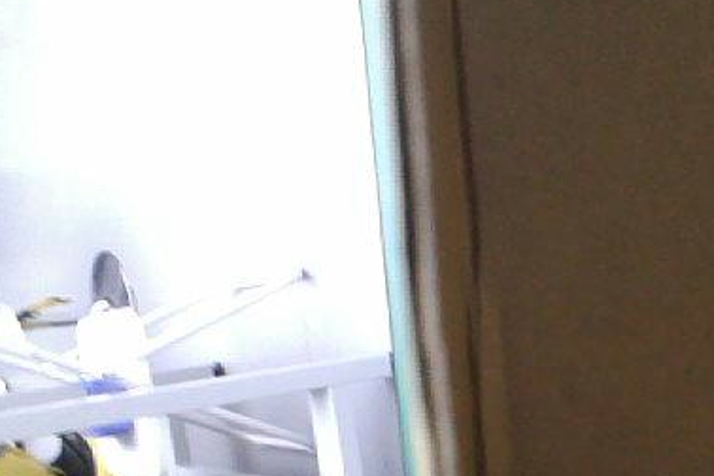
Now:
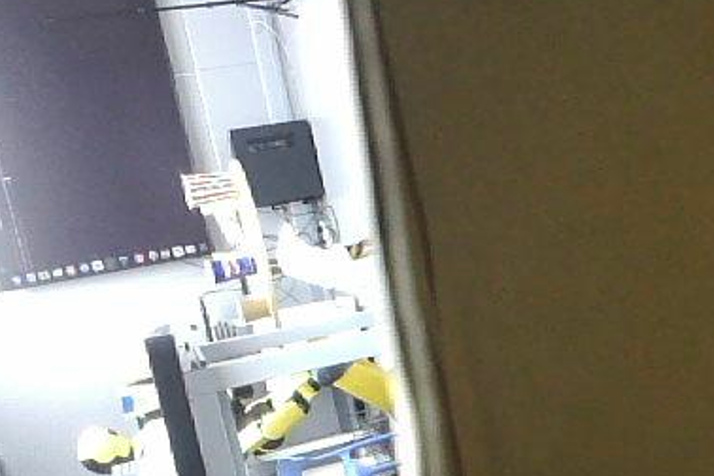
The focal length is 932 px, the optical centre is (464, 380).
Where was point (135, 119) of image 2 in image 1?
out of view
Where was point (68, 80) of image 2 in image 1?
out of view
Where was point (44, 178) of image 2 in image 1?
out of view
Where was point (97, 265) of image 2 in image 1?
out of view
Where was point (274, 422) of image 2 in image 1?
out of view
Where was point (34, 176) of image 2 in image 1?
out of view
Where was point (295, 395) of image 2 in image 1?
out of view
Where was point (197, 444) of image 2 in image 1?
out of view
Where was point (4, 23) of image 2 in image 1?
out of view
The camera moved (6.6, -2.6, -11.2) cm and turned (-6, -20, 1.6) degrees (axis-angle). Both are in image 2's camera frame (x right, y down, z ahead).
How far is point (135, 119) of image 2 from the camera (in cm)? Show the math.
In image 1: out of view, so can't triangulate
Depth ≈ 563.9 cm
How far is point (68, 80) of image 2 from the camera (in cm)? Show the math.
In image 1: out of view, so can't triangulate
Depth ≈ 550.9 cm
